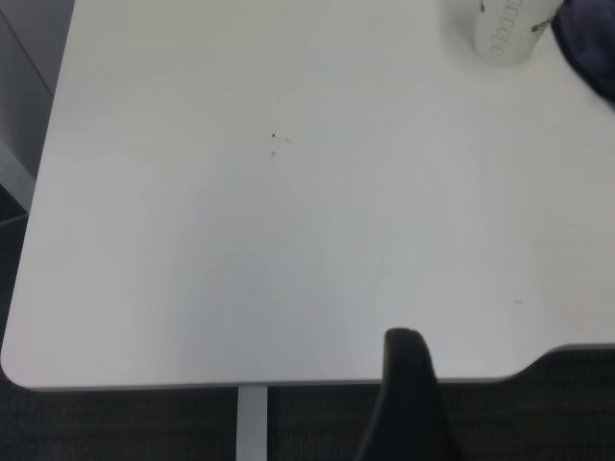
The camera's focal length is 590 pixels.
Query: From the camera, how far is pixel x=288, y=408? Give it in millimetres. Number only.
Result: 1432
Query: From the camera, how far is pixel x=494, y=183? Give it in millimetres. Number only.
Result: 553
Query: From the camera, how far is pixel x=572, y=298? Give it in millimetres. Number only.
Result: 504
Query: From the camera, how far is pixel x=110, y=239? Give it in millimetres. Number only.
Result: 537
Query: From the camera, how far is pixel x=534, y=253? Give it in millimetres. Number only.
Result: 523
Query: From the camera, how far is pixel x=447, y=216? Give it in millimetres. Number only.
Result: 539
